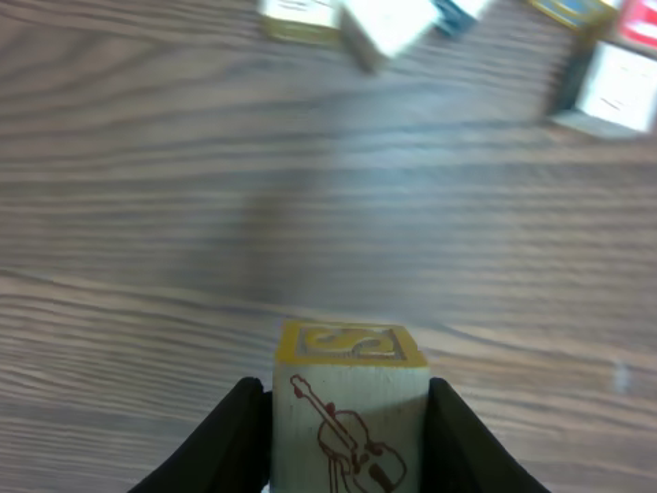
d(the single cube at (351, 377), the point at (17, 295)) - 22.1 centimetres
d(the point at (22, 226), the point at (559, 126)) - 27.3 centimetres
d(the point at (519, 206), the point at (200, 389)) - 19.2 centimetres
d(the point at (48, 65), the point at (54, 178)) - 5.4 centimetres
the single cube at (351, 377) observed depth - 8.0 centimetres
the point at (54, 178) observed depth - 22.0 centimetres
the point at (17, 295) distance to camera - 22.8 centimetres
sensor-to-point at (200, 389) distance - 23.7 centimetres
